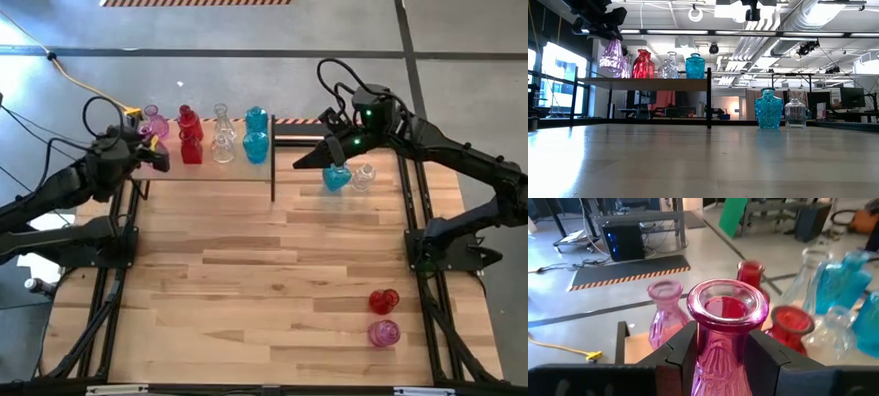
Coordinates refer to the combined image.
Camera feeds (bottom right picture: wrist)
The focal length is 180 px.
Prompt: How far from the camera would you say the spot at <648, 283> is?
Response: 2.1 m.

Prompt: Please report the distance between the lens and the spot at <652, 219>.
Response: 2.7 m.

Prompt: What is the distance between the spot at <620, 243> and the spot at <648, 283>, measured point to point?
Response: 0.8 m.

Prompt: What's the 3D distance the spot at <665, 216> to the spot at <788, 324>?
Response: 3.0 m.

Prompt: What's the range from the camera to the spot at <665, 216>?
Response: 2.8 m.

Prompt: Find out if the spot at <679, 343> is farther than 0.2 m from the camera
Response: Nope.

